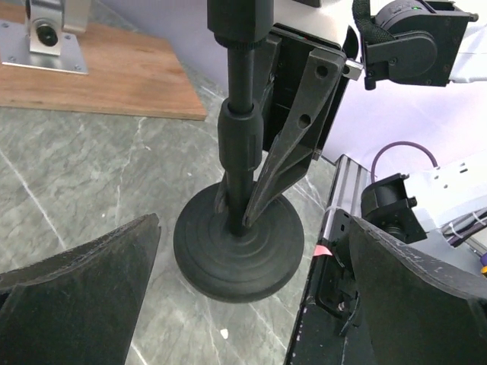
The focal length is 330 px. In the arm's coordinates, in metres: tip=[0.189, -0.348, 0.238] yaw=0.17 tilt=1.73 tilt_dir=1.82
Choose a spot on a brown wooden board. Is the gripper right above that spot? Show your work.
Brown wooden board: at (135, 84)
Going straight down, the gripper lands: below the picture
Offset right in the picture ≈ -0.128 m
Offset up in the picture ≈ 0.386 m
Picture right, in the arm's axes = (cos(yaw), sin(yaw)) = (cos(0.17), sin(0.17)) = (0.986, 0.169)
Picture up, in the arm's axes = (-sin(yaw), cos(yaw)) = (-0.169, 0.986)
Move = offset right × picture right + offset up × picture up = -0.128 × (0.986, 0.169) + 0.386 × (-0.169, 0.986) = (-0.191, 0.359) m
Target = tip + move = (0.189, -0.348) + (-0.191, 0.359) = (-0.002, 0.011) m
Length of the move = √((-0.191)² + 0.359²) = 0.407 m
Lined up (within 0.02 m)? 0.407 ≥ 0.02, so no
